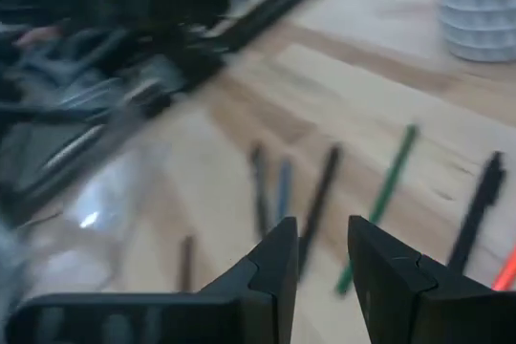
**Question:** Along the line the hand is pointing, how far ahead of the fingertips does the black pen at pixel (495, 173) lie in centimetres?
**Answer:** 11.4 cm

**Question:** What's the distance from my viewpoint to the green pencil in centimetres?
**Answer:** 26.1 cm

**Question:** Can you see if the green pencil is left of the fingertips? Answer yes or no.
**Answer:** No

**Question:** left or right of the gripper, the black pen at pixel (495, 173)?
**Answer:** Right

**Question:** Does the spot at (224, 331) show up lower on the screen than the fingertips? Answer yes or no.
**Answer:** Yes

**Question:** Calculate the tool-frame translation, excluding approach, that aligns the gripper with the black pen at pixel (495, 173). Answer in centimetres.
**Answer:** Right 13.6 cm / down 2.4 cm

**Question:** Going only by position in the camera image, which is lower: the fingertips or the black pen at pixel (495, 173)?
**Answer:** The fingertips

